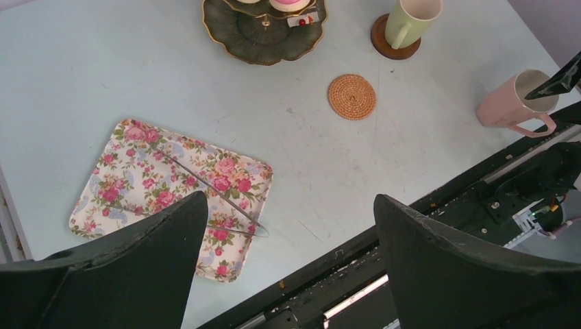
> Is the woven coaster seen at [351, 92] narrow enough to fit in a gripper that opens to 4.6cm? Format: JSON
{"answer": false}
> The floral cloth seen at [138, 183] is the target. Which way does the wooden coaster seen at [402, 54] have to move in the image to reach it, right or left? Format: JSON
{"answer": "left"}
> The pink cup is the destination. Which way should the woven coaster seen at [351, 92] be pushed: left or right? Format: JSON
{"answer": "right"}
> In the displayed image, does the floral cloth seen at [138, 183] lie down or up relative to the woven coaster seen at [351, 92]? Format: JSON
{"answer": "down"}
